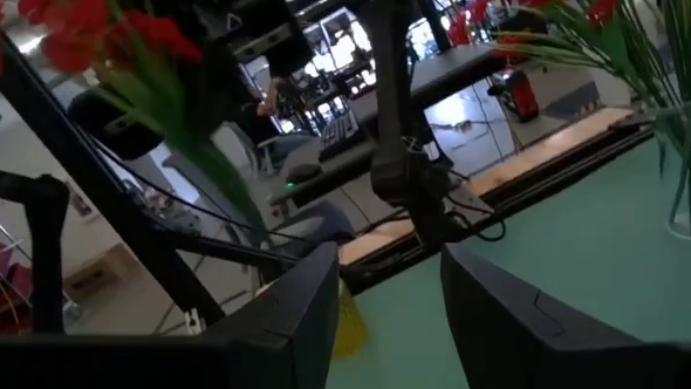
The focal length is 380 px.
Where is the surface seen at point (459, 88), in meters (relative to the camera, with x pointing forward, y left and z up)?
(0.991, -0.301, 0.279)

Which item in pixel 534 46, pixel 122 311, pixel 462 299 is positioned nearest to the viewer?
pixel 462 299

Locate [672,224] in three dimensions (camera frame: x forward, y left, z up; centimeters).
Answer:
(37.7, -33.7, -3.1)

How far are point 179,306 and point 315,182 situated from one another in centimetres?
55.1

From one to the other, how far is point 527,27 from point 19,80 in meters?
0.564

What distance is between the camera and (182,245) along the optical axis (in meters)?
0.525

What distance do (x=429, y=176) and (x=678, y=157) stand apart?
267 mm

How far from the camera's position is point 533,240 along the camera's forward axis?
47.0 centimetres

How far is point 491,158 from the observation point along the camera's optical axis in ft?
8.994

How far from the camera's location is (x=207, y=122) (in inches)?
10.75

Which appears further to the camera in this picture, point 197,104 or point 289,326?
point 197,104

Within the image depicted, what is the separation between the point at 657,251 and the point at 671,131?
12.0 centimetres

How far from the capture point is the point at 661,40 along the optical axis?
0.316 metres

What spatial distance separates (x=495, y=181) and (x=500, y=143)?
97.19 inches

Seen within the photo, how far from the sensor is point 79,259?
494.1 centimetres

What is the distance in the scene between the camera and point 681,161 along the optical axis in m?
0.345

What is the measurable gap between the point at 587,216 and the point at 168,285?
1.848ft

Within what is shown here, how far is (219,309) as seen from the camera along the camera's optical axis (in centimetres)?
57.2

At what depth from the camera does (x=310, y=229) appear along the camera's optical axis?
4.756 feet

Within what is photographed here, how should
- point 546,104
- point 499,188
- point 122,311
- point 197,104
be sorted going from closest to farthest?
point 197,104
point 499,188
point 546,104
point 122,311

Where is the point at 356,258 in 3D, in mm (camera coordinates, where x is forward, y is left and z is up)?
(653, -19, -109)

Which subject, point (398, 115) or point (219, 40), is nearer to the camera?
point (219, 40)
